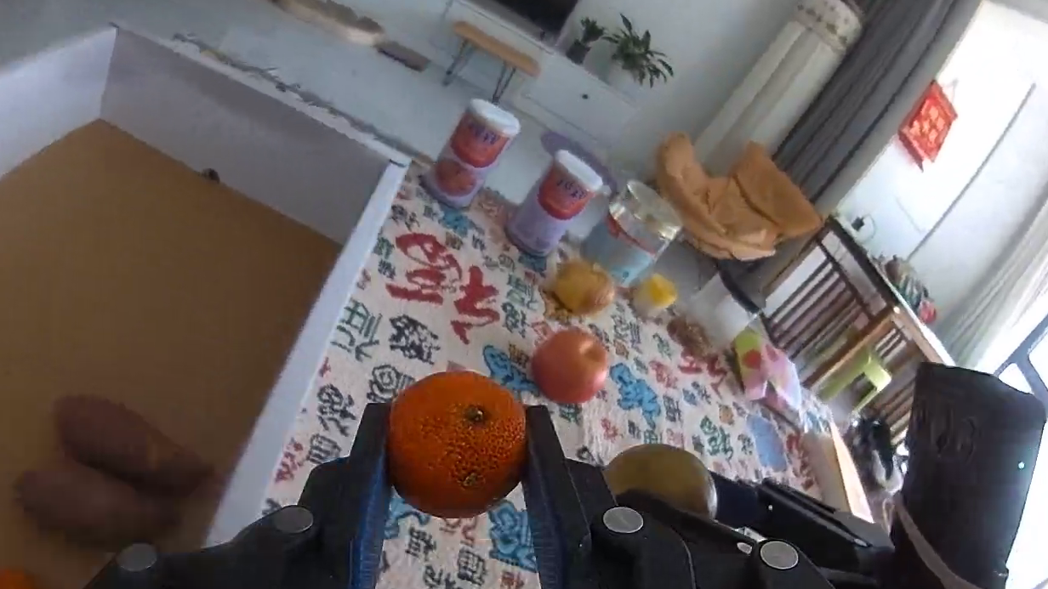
### If you pull the white box near (255, 318) toward the centre of the photo, on which side of it are you, right or left?
right

### Which image half, left or right, should the arm drop a lid in so it is on the other side from the part of the white box near (255, 318)?
right

